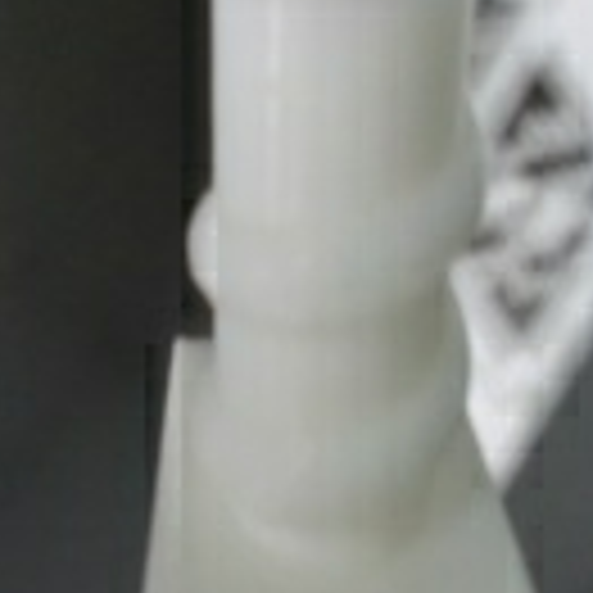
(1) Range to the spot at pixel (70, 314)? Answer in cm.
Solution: 15.8 centimetres.
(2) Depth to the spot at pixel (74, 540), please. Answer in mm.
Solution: 169 millimetres.
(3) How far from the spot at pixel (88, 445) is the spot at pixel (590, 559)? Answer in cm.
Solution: 12.5 centimetres.
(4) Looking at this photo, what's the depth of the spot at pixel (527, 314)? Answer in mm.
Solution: 156 millimetres.
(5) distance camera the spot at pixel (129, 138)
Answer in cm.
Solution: 15.1 centimetres.
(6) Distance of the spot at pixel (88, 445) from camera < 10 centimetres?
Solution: No.
